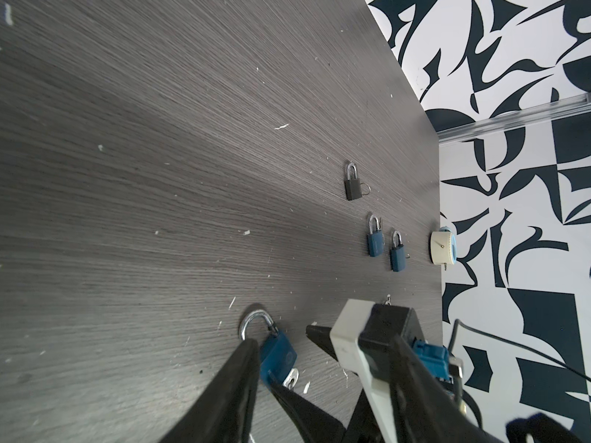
### Would you agree or disagree with calling it a mistake to say the blue padlock @ (x=376, y=245) is left of the gripper from the camera's view? Format: JSON
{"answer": "agree"}

### If a tool sits on the left side of the black padlock @ (x=352, y=183) in the camera's view and pushes it sideways, will the black padlock @ (x=352, y=183) move away from the gripper? Format: JSON
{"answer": "yes"}

